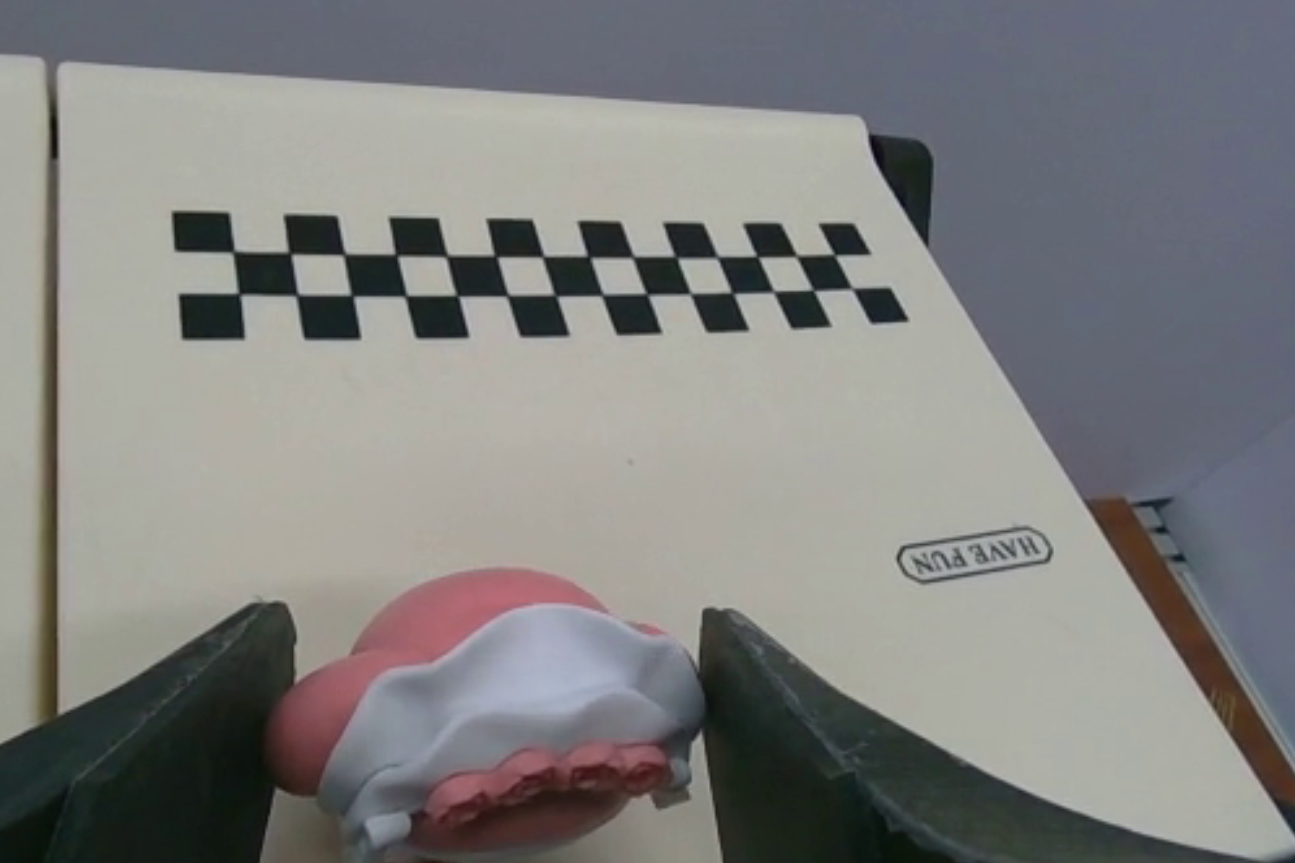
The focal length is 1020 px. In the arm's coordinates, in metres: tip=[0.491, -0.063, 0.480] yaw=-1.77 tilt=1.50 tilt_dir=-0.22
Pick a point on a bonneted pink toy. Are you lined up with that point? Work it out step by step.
Bonneted pink toy: at (495, 718)
Going straight down, the gripper lands at: (493, 622)
Offset right in the picture ≈ -0.005 m
Offset up in the picture ≈ -0.026 m
Picture right, in the arm's axes = (cos(yaw), sin(yaw)) = (cos(-1.77), sin(-1.77)) = (-0.198, -0.980)
Picture up, in the arm's axes = (-sin(yaw), cos(yaw)) = (0.980, -0.198)
Move = offset right · picture right + offset up · picture up = -0.005 · (-0.198, -0.980) + (-0.026) · (0.980, -0.198) = (-0.024, 0.010) m
Goal = tip + move = (0.491, -0.063) + (-0.024, 0.010) = (0.467, -0.053) m
Distance to move = √((-0.024)² + 0.010²) = 0.026 m
Lined up (within 0.02 m)? 0.026 ≥ 0.02, so no
